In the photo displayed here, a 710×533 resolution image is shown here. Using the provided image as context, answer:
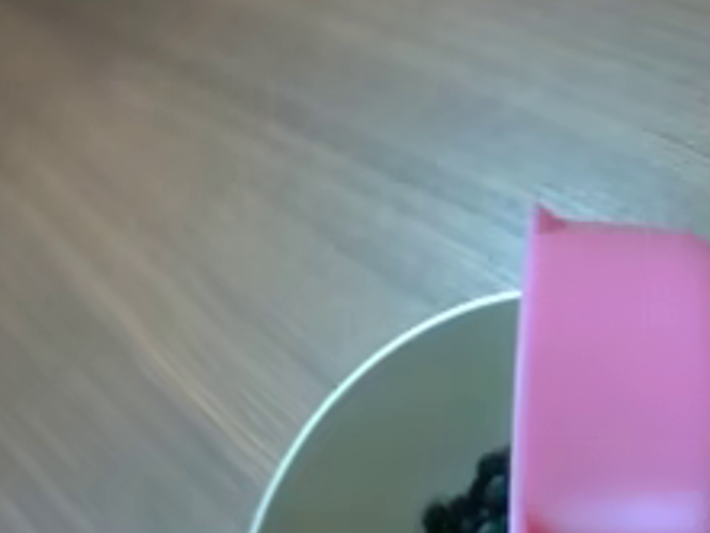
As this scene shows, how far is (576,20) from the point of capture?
1.524 feet

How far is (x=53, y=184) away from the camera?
63.2 centimetres

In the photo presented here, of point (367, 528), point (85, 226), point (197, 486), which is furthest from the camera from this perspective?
point (85, 226)

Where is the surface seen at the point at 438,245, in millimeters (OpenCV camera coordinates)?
(38, -9, 452)

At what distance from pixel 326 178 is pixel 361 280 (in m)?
0.066

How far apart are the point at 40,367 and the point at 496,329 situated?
327mm

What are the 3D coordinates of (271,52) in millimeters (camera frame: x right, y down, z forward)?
(-43, -116, 577)

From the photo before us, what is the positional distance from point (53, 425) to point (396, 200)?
204 mm

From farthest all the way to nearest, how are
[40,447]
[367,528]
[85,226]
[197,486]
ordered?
[85,226]
[40,447]
[197,486]
[367,528]

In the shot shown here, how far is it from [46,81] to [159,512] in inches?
12.84

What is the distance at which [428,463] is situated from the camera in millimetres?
330

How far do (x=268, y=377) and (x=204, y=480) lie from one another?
0.051 meters

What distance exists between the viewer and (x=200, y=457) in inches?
18.65

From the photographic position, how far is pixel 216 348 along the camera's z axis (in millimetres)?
498

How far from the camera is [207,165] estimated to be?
1.848 feet

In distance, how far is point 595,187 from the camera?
41.9cm

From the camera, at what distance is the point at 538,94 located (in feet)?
1.504

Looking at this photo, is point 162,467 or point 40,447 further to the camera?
point 40,447

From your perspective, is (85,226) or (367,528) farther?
(85,226)

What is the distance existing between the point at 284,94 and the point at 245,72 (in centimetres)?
3.9

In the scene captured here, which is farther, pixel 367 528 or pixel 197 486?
pixel 197 486

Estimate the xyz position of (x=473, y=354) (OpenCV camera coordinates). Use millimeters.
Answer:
(36, 26, 311)

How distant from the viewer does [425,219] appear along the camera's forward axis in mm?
462
